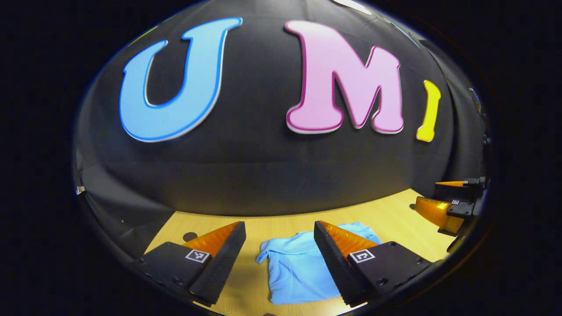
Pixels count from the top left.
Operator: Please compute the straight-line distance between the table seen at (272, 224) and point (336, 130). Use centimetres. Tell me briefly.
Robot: Straight-line distance, the table seen at (272, 224) to point (336, 130): 34.3 centimetres.
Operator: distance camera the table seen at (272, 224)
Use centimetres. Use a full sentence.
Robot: From the lens, the table seen at (272, 224) is about 39.3 centimetres away.
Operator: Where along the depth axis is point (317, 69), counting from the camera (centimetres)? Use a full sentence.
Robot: The z-distance from the camera to point (317, 69) is 19.8 centimetres.
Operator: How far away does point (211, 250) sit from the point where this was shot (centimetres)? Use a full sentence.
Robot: The distance between the lens and point (211, 250) is 7.1 centimetres.
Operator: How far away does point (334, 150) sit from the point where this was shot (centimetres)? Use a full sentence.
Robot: The image puts point (334, 150) at a depth of 28.3 centimetres.
